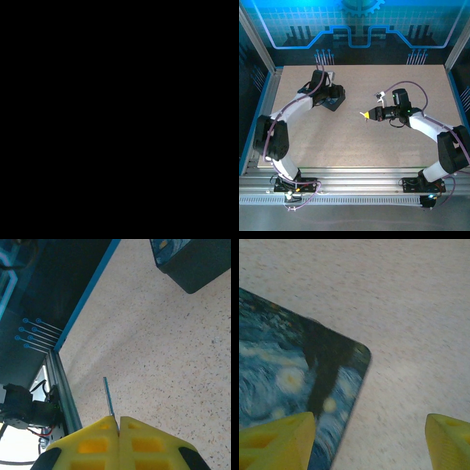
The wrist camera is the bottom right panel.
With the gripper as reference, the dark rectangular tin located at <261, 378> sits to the left.
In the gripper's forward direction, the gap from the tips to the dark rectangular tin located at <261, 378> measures 0.058 metres.
